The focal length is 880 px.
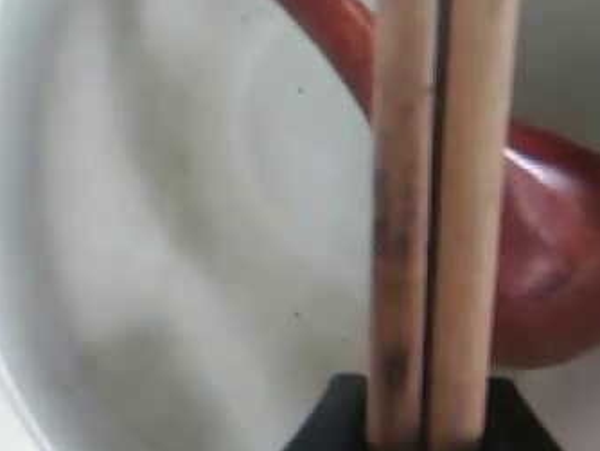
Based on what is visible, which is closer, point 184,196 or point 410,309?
point 410,309

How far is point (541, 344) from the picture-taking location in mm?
142

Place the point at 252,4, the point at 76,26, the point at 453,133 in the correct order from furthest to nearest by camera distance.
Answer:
1. the point at 252,4
2. the point at 76,26
3. the point at 453,133

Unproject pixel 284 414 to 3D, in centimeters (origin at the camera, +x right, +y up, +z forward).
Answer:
(-0.3, -3.3, 15.8)

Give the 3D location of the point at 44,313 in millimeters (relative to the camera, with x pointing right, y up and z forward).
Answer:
(-36, -12, 131)

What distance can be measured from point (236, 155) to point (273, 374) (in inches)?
1.56

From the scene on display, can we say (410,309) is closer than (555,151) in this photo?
Yes

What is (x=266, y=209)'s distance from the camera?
0.16 meters

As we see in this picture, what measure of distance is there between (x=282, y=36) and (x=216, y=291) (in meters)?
0.05

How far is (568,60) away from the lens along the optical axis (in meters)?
0.15

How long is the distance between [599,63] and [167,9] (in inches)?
2.79

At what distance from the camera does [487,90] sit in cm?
8.5

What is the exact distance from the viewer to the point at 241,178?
16.0 centimetres

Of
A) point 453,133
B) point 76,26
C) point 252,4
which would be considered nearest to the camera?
point 453,133

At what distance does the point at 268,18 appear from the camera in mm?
150

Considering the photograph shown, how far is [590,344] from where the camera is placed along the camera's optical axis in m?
0.14

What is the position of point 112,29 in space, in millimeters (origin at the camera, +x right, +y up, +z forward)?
(-25, 27, 125)

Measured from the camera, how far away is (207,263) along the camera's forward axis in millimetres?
158

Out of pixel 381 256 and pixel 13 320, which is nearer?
pixel 381 256

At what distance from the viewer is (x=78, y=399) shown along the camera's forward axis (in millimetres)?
135

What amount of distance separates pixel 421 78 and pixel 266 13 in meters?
0.07

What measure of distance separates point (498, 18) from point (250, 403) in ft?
0.30

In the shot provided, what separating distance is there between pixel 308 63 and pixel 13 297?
6.0 centimetres
